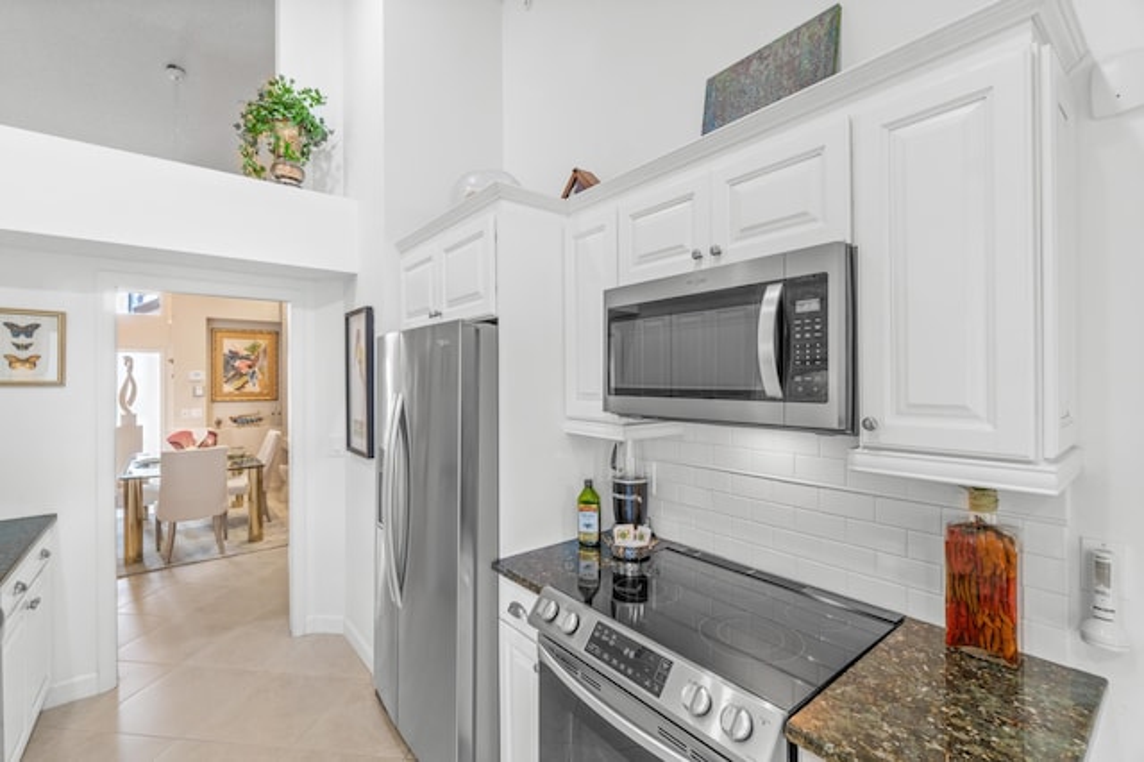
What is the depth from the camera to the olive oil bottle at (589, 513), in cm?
202.1
